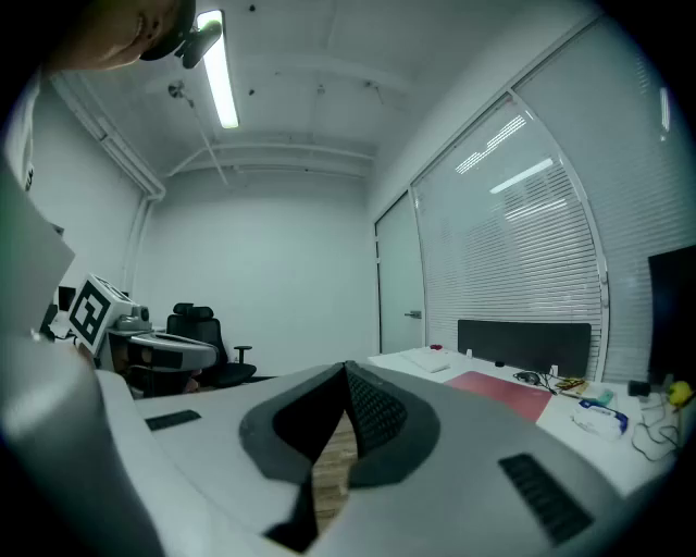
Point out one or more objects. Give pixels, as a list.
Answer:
- red strip (501,391)

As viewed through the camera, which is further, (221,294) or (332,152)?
(332,152)

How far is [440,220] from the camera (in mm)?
1194

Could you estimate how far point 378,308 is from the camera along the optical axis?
2.254 meters

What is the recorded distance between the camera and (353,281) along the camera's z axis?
7.669 ft

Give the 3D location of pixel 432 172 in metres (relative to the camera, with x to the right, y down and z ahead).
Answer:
(0.757, -0.971, 1.227)

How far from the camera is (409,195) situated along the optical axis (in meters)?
1.535

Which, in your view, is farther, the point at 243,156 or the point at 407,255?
the point at 243,156

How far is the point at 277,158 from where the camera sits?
205.3 centimetres

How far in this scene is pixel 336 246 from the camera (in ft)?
7.688

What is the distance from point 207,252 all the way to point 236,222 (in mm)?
606

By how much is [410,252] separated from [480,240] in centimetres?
75.8

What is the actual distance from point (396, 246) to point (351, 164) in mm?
1656

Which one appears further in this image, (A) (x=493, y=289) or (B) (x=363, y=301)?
(B) (x=363, y=301)

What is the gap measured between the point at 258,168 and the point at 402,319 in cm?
304.1

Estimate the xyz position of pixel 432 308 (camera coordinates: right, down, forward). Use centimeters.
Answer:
(71.6, 23.7, 129.8)

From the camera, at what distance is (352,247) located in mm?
2402

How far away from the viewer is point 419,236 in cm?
143.6
